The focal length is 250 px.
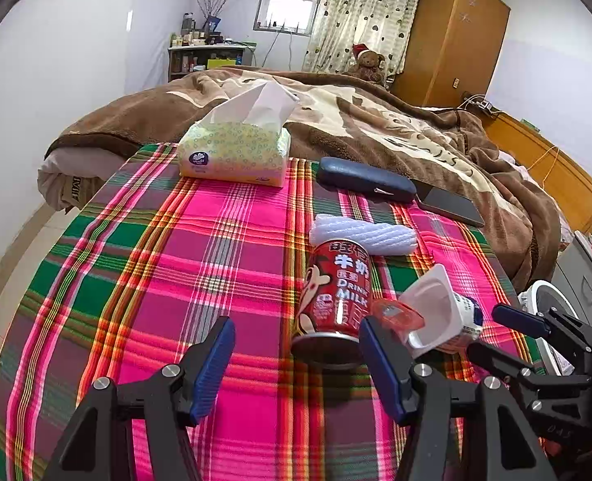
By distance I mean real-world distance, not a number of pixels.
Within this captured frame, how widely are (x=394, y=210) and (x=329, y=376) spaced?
0.24m

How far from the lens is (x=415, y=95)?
5.615 feet

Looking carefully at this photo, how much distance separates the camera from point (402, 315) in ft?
0.49

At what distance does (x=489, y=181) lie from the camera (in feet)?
2.52

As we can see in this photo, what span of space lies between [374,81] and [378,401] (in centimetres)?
251.9

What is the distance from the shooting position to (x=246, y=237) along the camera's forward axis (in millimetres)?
237

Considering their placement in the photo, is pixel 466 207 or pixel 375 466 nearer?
pixel 375 466

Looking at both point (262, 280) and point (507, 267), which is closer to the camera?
point (262, 280)

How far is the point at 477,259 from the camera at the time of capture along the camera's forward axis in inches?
11.37

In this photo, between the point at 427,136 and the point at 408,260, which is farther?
the point at 427,136

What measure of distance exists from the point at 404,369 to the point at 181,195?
27.5 cm

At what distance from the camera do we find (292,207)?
0.28 m

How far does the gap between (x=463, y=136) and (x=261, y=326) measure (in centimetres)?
150.0

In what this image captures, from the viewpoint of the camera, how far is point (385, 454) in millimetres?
115

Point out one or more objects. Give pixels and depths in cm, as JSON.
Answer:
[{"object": "red can", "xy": [334, 294], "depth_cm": 14.8}]

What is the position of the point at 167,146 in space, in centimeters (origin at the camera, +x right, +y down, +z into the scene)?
(-20.1, -15.0, 34.4)

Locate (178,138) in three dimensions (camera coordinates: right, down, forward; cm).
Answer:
(-22.9, -20.3, 42.9)

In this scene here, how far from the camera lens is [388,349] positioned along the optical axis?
83 millimetres
